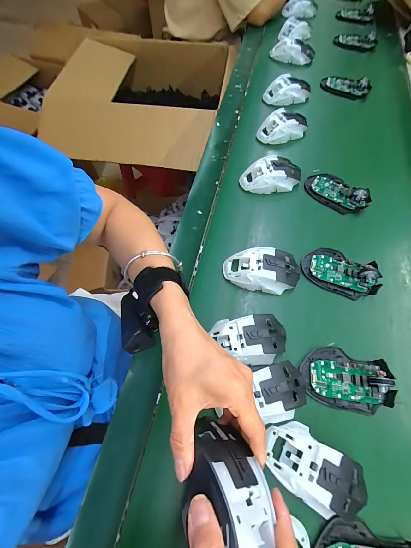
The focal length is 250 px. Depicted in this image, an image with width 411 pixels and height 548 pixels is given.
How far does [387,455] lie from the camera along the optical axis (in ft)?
1.001

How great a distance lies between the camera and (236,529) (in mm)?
160

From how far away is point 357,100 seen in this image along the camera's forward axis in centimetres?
62.1

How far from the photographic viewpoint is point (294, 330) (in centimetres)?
36.1

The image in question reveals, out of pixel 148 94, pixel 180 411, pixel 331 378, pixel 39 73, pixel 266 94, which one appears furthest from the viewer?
pixel 39 73

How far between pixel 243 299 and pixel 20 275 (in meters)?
0.281

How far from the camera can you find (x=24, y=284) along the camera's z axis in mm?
223

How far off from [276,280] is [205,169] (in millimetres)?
279

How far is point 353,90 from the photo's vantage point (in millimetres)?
614

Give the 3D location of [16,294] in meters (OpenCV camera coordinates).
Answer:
(-0.164, 0.018, 0.216)

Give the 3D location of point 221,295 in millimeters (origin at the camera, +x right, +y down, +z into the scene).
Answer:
(26, 34, 392)

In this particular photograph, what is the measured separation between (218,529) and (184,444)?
0.171ft

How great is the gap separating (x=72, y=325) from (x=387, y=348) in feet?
1.368

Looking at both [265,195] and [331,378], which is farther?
[265,195]

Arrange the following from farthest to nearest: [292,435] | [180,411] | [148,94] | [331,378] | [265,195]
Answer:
[148,94], [265,195], [331,378], [292,435], [180,411]

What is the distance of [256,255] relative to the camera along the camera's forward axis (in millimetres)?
385

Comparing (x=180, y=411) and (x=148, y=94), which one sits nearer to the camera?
(x=180, y=411)

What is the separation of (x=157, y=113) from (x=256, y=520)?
850mm

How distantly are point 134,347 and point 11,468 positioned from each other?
127mm

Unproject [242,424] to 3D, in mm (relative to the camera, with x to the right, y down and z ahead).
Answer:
(30, 121, 198)

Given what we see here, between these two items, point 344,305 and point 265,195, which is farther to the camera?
point 265,195

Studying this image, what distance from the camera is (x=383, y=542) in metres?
0.263

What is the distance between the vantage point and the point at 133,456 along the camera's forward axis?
30.5cm
